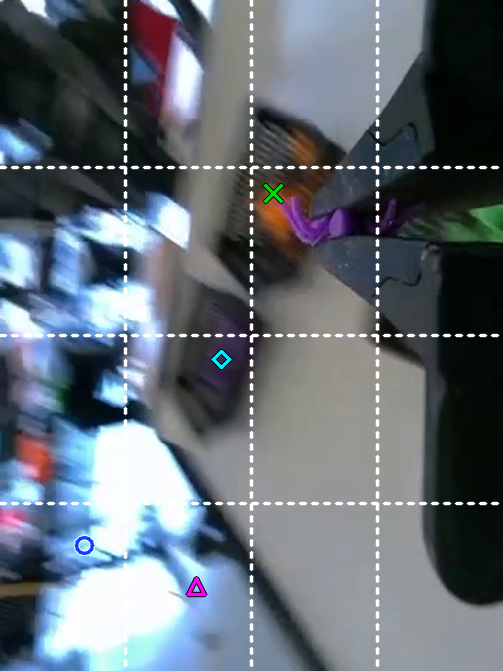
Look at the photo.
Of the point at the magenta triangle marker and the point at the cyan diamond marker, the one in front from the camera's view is the point at the cyan diamond marker.
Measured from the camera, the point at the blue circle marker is 3.16m away.
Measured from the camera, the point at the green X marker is 0.43m away.
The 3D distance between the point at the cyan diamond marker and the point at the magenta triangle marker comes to 2.48m.
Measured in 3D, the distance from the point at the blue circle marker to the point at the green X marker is 3.33m.
